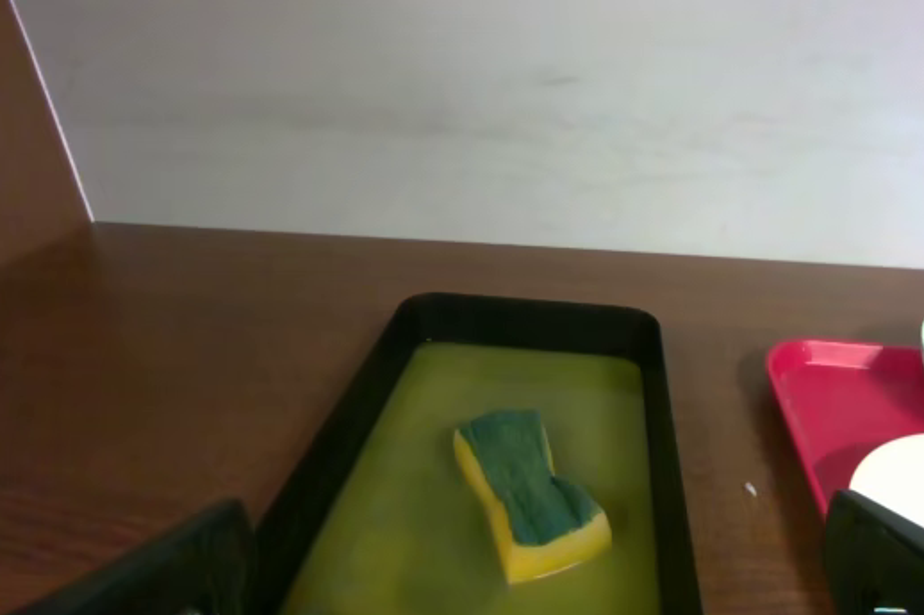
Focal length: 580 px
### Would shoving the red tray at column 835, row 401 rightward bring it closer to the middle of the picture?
no

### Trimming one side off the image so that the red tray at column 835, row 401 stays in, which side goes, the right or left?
left

